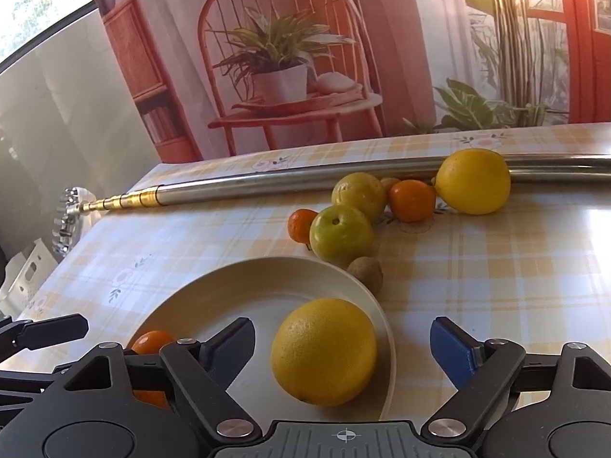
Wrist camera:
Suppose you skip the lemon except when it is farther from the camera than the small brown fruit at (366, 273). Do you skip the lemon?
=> Yes.
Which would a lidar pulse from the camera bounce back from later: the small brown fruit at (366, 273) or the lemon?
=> The small brown fruit.
